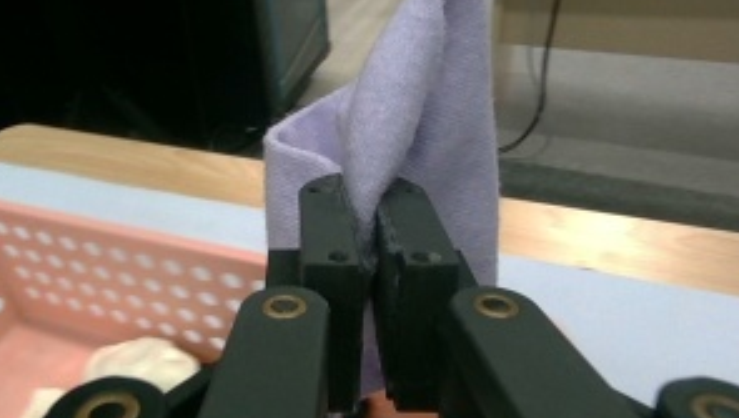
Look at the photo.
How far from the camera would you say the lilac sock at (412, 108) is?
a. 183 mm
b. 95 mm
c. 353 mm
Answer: b. 95 mm
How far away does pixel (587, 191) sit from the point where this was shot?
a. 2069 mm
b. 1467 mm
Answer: b. 1467 mm
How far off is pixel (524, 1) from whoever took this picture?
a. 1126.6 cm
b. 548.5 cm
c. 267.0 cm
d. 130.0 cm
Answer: d. 130.0 cm
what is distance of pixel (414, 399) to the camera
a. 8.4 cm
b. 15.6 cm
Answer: a. 8.4 cm
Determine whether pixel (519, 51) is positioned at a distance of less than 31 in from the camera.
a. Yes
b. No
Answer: b. No
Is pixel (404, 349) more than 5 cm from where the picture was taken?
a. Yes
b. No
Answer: a. Yes
